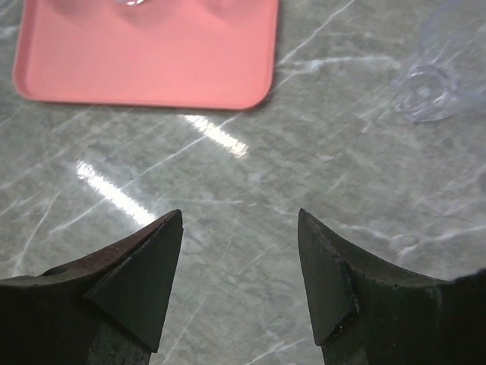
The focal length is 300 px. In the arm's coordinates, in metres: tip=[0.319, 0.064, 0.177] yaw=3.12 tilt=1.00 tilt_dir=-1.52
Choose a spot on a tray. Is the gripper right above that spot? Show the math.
Tray: at (184, 53)
Spot straight below the gripper: (261, 218)
Gap right in the image ≈ -0.087 m
Gap up in the image ≈ 0.186 m
Image right, in the arm's axes = (cos(yaw), sin(yaw)) = (cos(3.12), sin(3.12)) = (-1.000, 0.022)
Image up, in the arm's axes = (-sin(yaw), cos(yaw)) = (-0.022, -1.000)
Move = gap right × image right + gap up × image up = -0.087 × (-1.000, 0.022) + 0.186 × (-0.022, -1.000) = (0.083, -0.188) m
New position = tip + move = (0.319, 0.064) + (0.083, -0.188) = (0.402, -0.124) m
Length of the move = √(0.083² + (-0.188)²) = 0.206 m
Lined up (within 0.02 m)? 0.206 ≥ 0.02, so no
